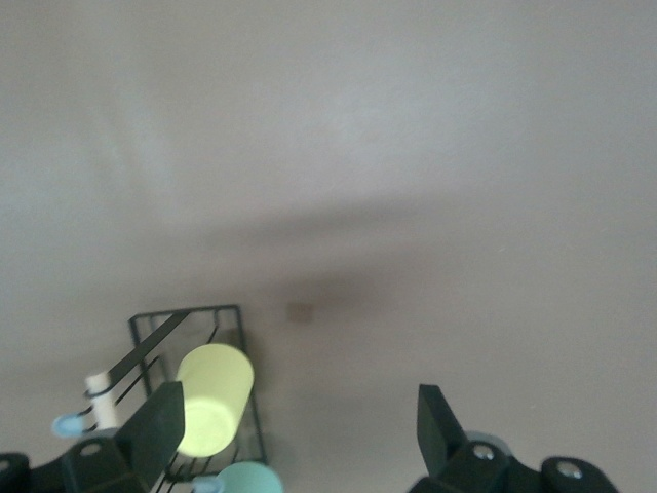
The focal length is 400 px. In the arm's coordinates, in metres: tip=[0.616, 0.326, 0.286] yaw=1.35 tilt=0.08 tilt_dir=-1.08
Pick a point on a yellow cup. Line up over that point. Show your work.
Yellow cup: pixel (216, 374)
Spot straight below the gripper: (334, 257)
Gap right in the image ≈ -0.104 m
Gap up in the image ≈ -0.087 m
Image right, in the arm's axes = (cos(yaw), sin(yaw)) = (cos(1.35), sin(1.35)) = (0.219, 0.976)
Image up, in the arm's axes = (-sin(yaw), cos(yaw)) = (-0.976, 0.219)
Move = gap right · image right + gap up · image up = -0.104 · (0.219, 0.976) + (-0.087) · (-0.976, 0.219) = (0.062, -0.121) m
Goal = tip + move = (0.616, 0.326) + (0.062, -0.121) = (0.678, 0.205) m
Distance to move = √(0.062² + (-0.121)²) = 0.136 m
Lined up before the move (within 0.02 m)? 0.136 ≥ 0.02, so no
